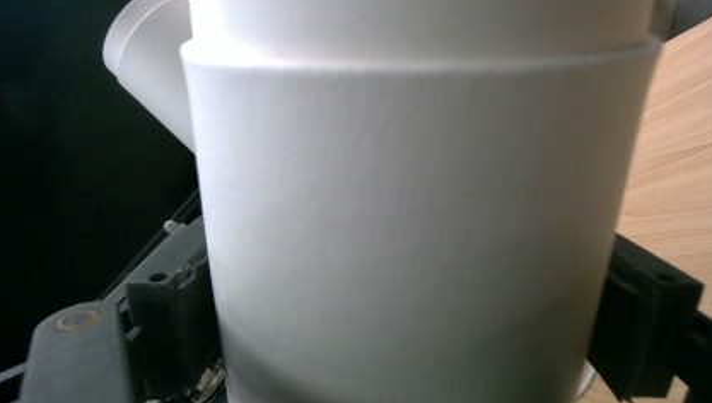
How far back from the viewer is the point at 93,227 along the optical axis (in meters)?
1.146

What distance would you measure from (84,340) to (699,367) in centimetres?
9.9

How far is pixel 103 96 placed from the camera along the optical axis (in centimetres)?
111.2

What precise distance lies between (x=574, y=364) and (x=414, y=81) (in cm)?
5.9

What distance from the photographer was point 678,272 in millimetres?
66

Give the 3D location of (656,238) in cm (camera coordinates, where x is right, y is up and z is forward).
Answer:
(21.2, -2.6, 25.9)

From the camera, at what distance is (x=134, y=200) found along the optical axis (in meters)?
1.197

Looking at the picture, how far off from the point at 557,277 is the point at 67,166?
4.502 feet

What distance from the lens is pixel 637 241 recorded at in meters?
0.269

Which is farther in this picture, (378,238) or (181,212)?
(181,212)

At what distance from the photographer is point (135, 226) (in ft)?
3.964

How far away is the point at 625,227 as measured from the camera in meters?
0.286

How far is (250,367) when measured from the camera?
0.065 m

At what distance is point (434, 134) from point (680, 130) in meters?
0.369

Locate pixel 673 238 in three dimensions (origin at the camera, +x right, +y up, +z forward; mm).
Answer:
(215, -25, 248)

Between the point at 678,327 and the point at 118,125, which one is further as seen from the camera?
the point at 118,125

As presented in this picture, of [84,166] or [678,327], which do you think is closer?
[678,327]

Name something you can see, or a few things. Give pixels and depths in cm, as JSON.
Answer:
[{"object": "cup", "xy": [407, 236], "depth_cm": 4.7}]
